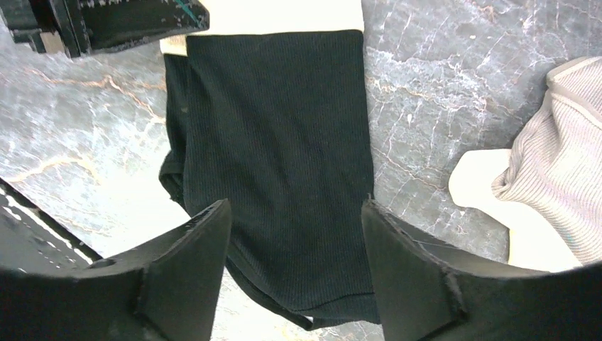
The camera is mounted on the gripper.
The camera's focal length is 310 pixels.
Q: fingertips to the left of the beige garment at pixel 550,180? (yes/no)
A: Yes.
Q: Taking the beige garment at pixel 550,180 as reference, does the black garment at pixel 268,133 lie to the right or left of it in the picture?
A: Left.
